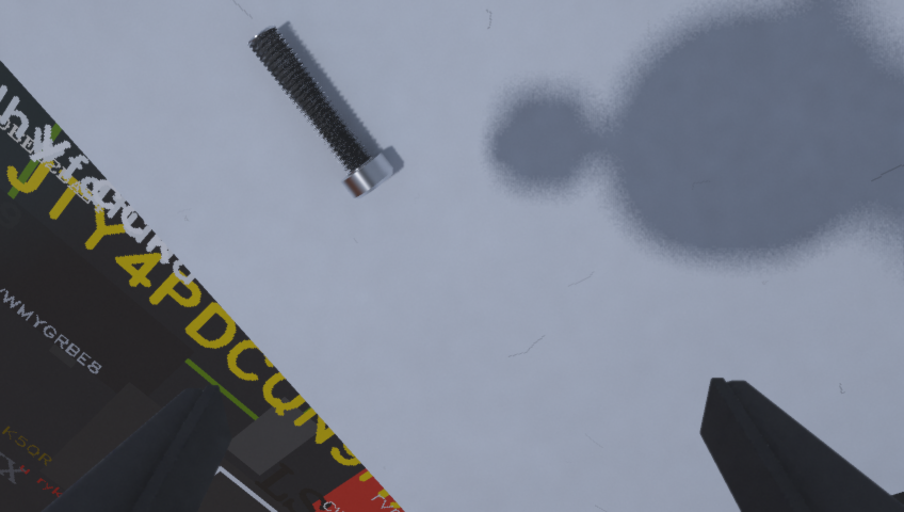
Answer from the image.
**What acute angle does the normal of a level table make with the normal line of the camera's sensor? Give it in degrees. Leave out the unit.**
27

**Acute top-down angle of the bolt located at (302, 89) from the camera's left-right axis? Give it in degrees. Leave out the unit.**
55

